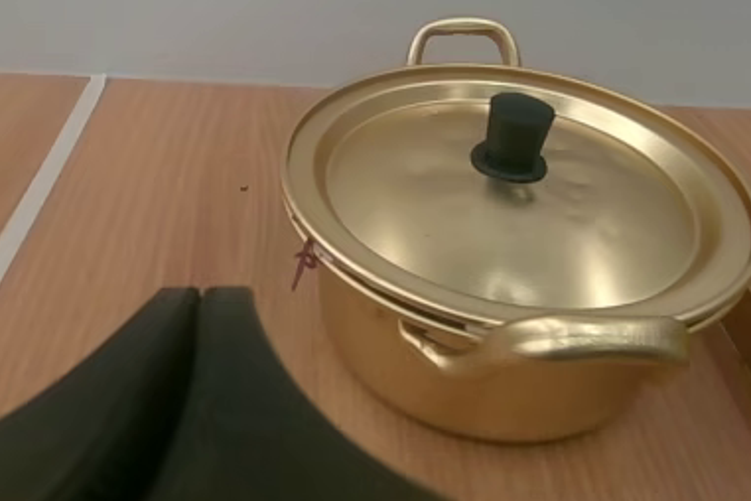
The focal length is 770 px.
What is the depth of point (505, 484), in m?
0.253
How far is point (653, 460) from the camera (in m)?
0.262
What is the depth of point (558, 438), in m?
0.263
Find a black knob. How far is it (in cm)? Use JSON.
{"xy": [509, 156], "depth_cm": 27.2}
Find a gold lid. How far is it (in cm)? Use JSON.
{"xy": [637, 223], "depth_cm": 25.8}
